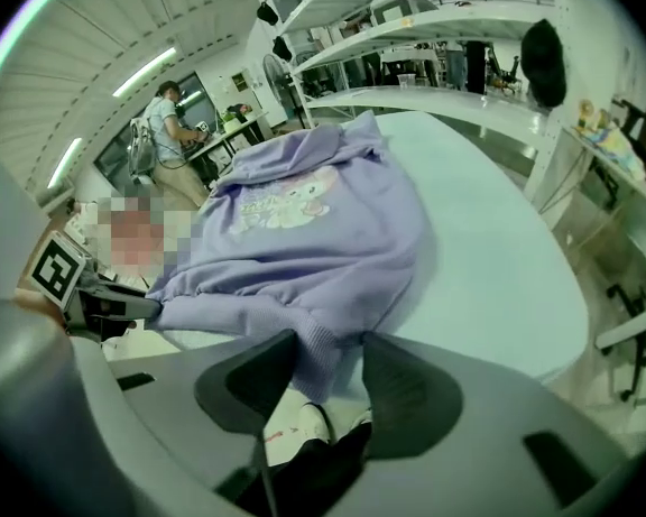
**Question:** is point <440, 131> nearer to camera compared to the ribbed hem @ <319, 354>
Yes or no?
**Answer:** No.

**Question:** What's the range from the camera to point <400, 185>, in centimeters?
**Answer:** 18.2 cm.

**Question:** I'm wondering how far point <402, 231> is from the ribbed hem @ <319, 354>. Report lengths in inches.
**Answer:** 5.0 in.

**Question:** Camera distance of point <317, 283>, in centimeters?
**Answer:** 13.7 cm.

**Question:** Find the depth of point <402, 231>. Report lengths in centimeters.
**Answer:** 15.0 cm.

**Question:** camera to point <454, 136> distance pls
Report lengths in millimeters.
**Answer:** 228 mm.

